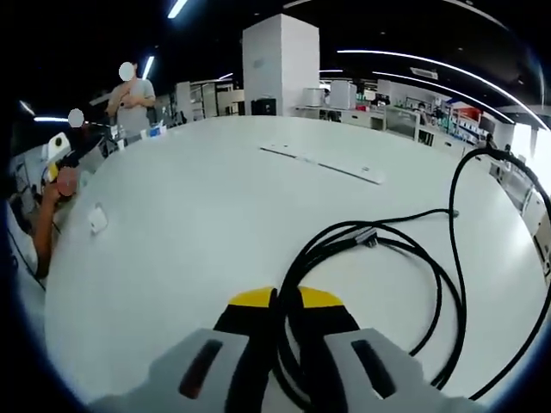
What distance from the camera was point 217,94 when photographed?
5257 mm

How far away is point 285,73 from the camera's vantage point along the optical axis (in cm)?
228.1

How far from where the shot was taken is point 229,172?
1.033 ft

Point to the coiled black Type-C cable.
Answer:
(379, 249)

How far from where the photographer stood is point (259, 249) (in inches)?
6.42

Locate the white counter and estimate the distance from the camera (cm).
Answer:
(198, 206), 22.5 cm

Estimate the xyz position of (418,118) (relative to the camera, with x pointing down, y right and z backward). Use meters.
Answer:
(-0.934, 1.344, -1.292)

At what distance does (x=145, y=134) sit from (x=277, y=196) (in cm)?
172.0

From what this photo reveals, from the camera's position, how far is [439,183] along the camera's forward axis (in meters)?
0.270

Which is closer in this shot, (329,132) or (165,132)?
(329,132)

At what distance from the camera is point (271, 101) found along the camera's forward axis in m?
2.539

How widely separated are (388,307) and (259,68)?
346.6 centimetres

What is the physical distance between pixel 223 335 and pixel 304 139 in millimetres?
501

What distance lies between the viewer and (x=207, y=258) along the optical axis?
0.153 meters

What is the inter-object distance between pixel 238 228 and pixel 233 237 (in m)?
0.015

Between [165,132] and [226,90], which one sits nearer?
[165,132]

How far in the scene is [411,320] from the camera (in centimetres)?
9.1

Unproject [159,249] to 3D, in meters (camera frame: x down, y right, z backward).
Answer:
(0.043, -0.137, -0.159)

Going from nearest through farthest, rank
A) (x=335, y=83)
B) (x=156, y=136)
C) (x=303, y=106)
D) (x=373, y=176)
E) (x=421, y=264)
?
(x=421, y=264), (x=373, y=176), (x=156, y=136), (x=335, y=83), (x=303, y=106)
